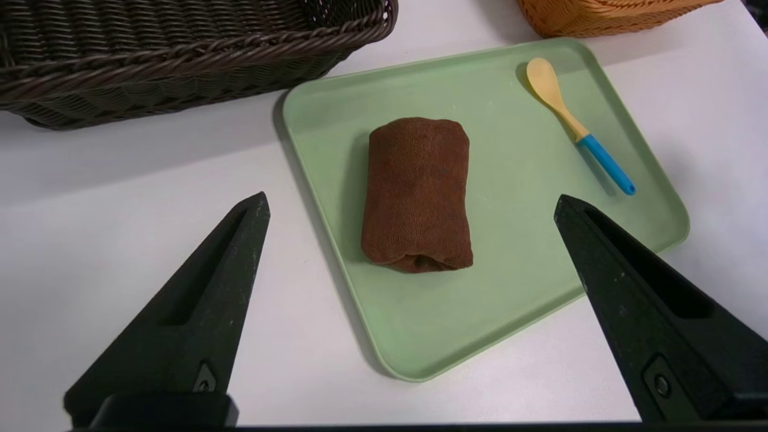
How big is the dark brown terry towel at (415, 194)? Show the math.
Actual size ≈ 12.3 cm
Opposite edges: (412, 117), (418, 271)
Size in the image = sqrt((418 - 412)^2 + (271 - 117)^2) = 154 px
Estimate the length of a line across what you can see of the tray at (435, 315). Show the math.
Actual size ≈ 27.0 cm
Opposite edges: (412, 64), (548, 313)
Size in the image = sqrt((548 - 412)^2 + (313 - 64)^2) = 284 px
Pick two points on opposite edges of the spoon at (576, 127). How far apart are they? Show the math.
Actual size ≈ 15.5 cm
Opposite edges: (530, 60), (611, 178)
Size in the image = sqrt((611 - 530)^2 + (178 - 60)^2) = 143 px
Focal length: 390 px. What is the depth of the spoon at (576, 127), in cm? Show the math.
Depth = focal length * actual size / size in the image = 390 * 15.5 / 143 = 42.3 cm
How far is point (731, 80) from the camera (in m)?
0.55
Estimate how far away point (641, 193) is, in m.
0.42
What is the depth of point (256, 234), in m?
0.11
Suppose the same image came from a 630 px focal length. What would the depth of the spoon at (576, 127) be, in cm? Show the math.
Depth = focal length * actual size / size in the image = 630 * 15.5 / 143 = 68.3 cm
